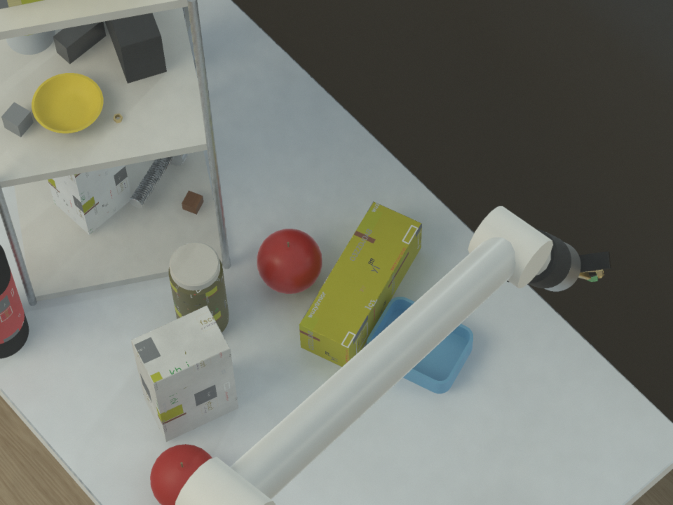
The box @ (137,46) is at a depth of 2.4 metres.
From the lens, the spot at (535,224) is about 3.1 metres away.
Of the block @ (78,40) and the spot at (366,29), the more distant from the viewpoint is the spot at (366,29).
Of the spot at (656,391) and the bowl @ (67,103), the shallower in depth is the bowl @ (67,103).
